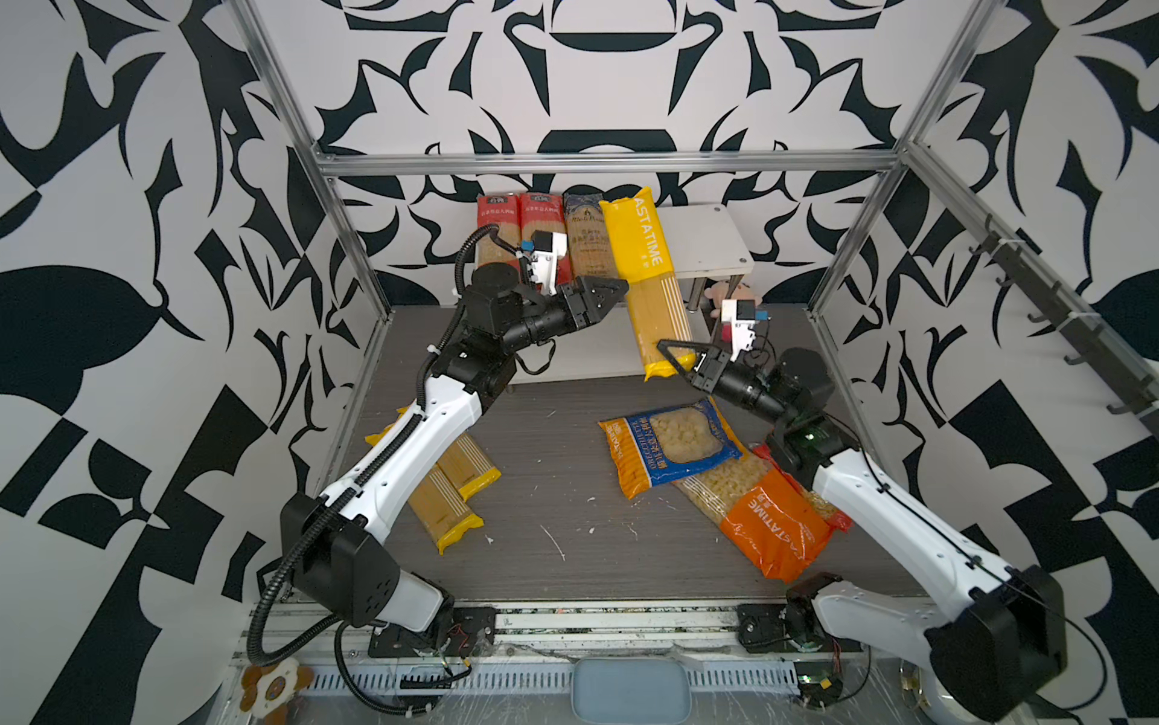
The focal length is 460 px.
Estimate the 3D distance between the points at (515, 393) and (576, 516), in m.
0.321
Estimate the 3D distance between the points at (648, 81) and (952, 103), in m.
0.565
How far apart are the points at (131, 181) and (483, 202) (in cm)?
50.8
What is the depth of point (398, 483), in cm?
45.7
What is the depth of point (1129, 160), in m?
0.571
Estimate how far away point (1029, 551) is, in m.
0.687
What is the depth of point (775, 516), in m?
0.845
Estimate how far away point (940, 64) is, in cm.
83.4
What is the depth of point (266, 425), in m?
0.831
